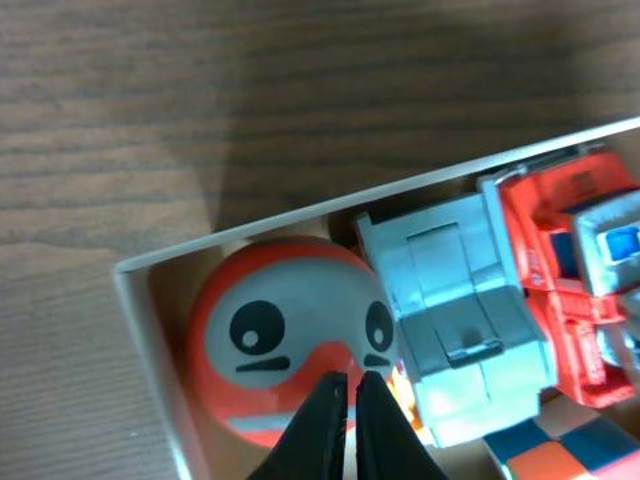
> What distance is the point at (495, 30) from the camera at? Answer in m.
0.196m
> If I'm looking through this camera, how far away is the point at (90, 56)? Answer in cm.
19.2cm
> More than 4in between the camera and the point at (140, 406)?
Yes
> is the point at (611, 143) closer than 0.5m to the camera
Yes
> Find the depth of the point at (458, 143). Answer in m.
0.200m
